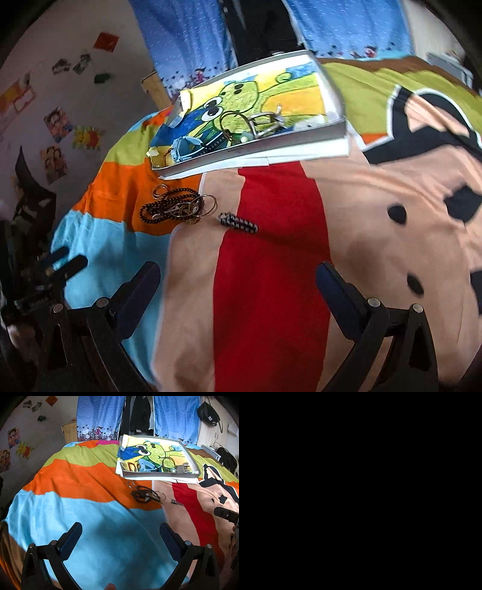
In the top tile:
> Tell me how far it is between the colourful striped bedspread at pixel (377, 211) and the shallow grey tray at pixel (332, 91). Answer in a sentence.
It's about 20.6 centimeters.
> Depth reading at the point at (194, 141)? Answer in a sentence.
It's about 31.6 centimeters away.
> What's the distance from my viewpoint to the colourful striped bedspread at pixel (377, 211)? Tell me briefly.
15.8 centimeters or so.
> Which one is more distant from the lens: the point at (196, 126) or the shallow grey tray at pixel (332, 91)? Answer in a sentence.
The point at (196, 126) is the farther one.
> Which one is more in the foreground, the point at (363, 305) or the point at (261, 318)? Answer in a sentence.
The point at (363, 305) sits closer.
> Estimate depth: the point at (301, 298). Tell me briefly.
Looks like 14.1 centimeters.
